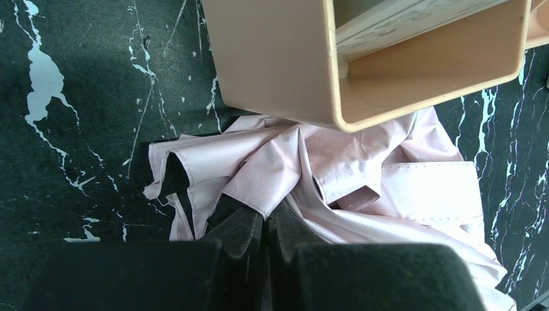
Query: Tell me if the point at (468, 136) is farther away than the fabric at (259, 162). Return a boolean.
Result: true
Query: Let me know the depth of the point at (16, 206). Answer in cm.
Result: The distance from the camera to the point at (16, 206) is 11.3 centimetres.
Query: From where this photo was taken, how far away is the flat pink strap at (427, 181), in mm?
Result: Seen from the camera, the flat pink strap at (427, 181) lies at a depth of 127 millimetres.
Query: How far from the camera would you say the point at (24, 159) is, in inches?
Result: The point at (24, 159) appears at a camera distance of 4.4 inches.
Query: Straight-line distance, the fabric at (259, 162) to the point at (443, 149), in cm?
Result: Between the fabric at (259, 162) and the point at (443, 149), the distance is 8.9 centimetres.
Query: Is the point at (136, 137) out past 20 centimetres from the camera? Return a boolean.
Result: false
